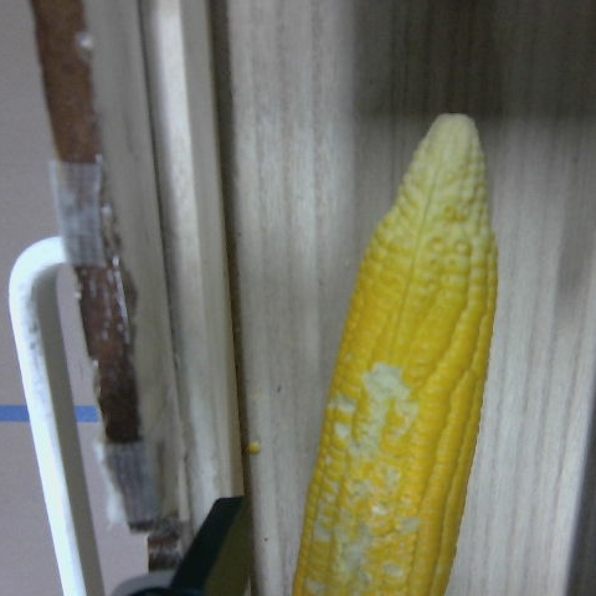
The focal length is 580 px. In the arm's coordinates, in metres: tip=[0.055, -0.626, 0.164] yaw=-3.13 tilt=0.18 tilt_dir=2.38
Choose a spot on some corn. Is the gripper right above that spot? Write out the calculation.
Corn: pixel (388, 489)
Where the gripper would land: (414, 497)
Gap right in the picture ≈ -0.008 m
Gap up in the picture ≈ 0.002 m
Picture right, in the arm's axes = (cos(yaw), sin(yaw)) = (cos(-3.13), sin(-3.13)) = (-1.000, -0.012)
Picture up, in the arm's axes = (-sin(yaw), cos(yaw)) = (0.012, -1.000)
Move = gap right × picture right + gap up × picture up = -0.008 × (-1.000, -0.012) + 0.002 × (0.012, -1.000) = (0.008, -0.002) m
Goal = tip + move = (0.055, -0.626) + (0.008, -0.002) = (0.063, -0.628) m
Length of the move = √(0.008² + (-0.002)²) = 0.008 m
Lined up (within 0.02 m)? 0.008 < 0.02, so yes
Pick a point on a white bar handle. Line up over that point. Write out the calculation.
White bar handle: pixel (31, 284)
Where the gripper would land: (414, 497)
Gap right in the picture ≈ -0.101 m
Gap up in the picture ≈ 0.063 m
Picture right, in the arm's axes = (cos(yaw), sin(yaw)) = (cos(-3.13), sin(-3.13)) = (-1.000, -0.012)
Picture up, in the arm's axes = (-sin(yaw), cos(yaw)) = (0.012, -1.000)
Move = gap right × picture right + gap up × picture up = -0.101 × (-1.000, -0.012) + 0.063 × (0.012, -1.000) = (0.102, -0.062) m
Goal = tip + move = (0.055, -0.626) + (0.102, -0.062) = (0.157, -0.688) m
Length of the move = √(0.102² + (-0.062)²) = 0.119 m
Lined up to begin with (within 0.02 m)? 0.119 ≥ 0.02, so no
